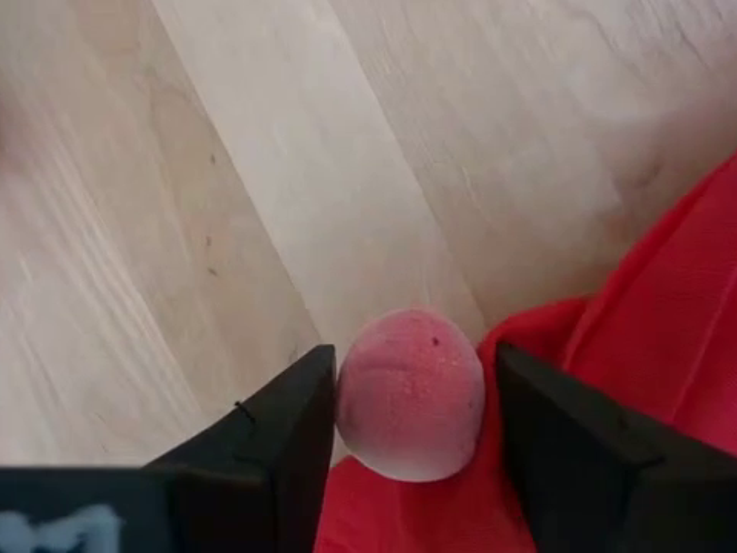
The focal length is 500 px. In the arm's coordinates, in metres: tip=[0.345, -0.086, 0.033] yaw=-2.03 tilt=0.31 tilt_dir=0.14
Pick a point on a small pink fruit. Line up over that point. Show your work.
Small pink fruit: pixel (410, 395)
Going straight down, the gripper lands at: (411, 364)
Gap right in the image ~ 0.001 m
Gap up in the image ~ -0.003 m
Image right, in the arm's axes = (cos(yaw), sin(yaw)) = (cos(-2.03), sin(-2.03)) = (-0.443, -0.896)
Image up, in the arm's axes = (-sin(yaw), cos(yaw)) = (0.896, -0.443)
Move = gap right * image right + gap up * image up = 0.001 * (-0.443, -0.896) + (-0.003) * (0.896, -0.443) = (-0.003, 0.000) m
New position = tip + move = (0.345, -0.086) + (-0.003, 0.000) = (0.342, -0.086) m
Distance to move = sqrt((-0.003)**2 + 0.000**2) = 0.003 m
Lined up before the move (within 0.02 m)? 0.003 < 0.02, so yes
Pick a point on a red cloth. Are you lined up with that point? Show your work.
Red cloth: pixel (730, 307)
Going straight down, the gripper lands at: (411, 364)
Gap right in the image ~ 0.073 m
Gap up in the image ~ 0.010 m
Image right, in the arm's axes = (cos(yaw), sin(yaw)) = (cos(-2.03), sin(-2.03)) = (-0.443, -0.896)
Image up, in the arm's axes = (-sin(yaw), cos(yaw)) = (0.896, -0.443)
Move = gap right * image right + gap up * image up = 0.073 * (-0.443, -0.896) + 0.010 * (0.896, -0.443) = (-0.023, -0.070) m
New position = tip + move = (0.345, -0.086) + (-0.023, -0.070) = (0.322, -0.156) m
Distance to move = sqrt((-0.023)**2 + (-0.070)**2) = 0.074 m
Lined up (within 0.02 m)? 0.074 >= 0.02, so no
